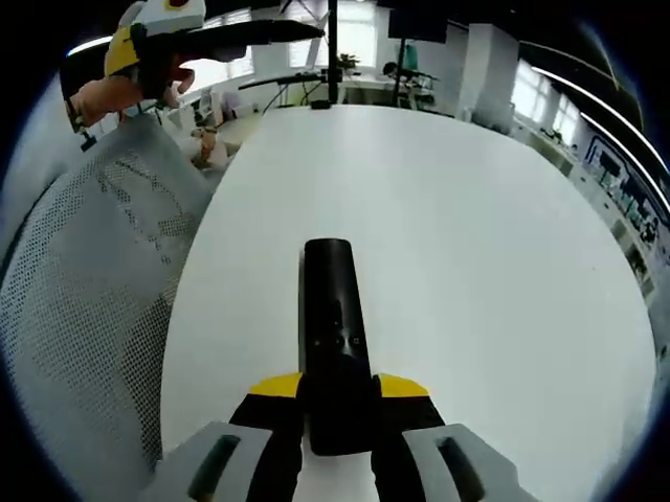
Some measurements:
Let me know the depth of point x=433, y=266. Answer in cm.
18 cm
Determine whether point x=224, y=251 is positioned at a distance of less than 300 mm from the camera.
yes
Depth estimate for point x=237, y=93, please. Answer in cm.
237 cm
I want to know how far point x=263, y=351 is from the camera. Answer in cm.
14 cm
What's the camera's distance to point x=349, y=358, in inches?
4 in
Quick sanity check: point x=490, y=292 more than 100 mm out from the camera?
yes
